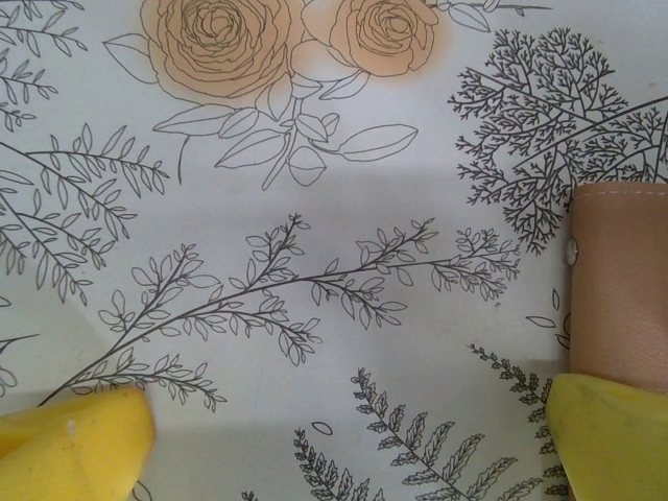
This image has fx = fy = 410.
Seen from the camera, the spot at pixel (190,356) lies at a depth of 3.7 inches.
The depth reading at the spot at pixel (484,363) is 3.9 inches.
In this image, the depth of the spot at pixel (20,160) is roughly 3.7 inches.
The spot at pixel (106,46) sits 3.9 inches from the camera.
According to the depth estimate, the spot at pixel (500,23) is 4.2 inches from the camera.
